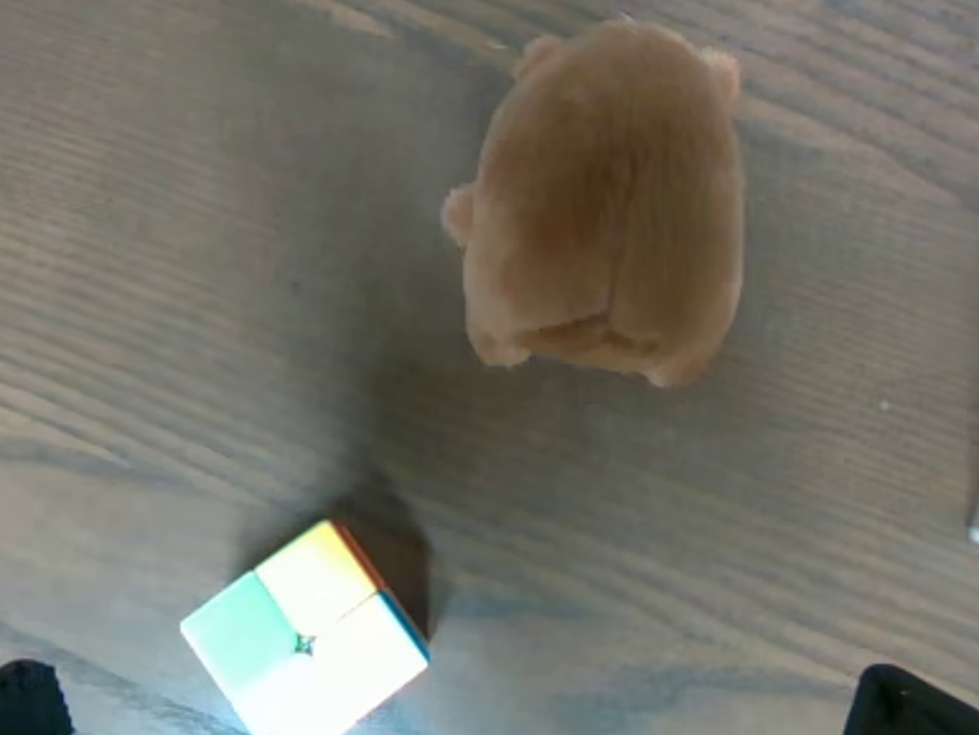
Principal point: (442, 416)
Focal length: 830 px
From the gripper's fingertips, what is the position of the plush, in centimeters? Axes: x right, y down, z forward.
(4.1, -8.6, 12.7)

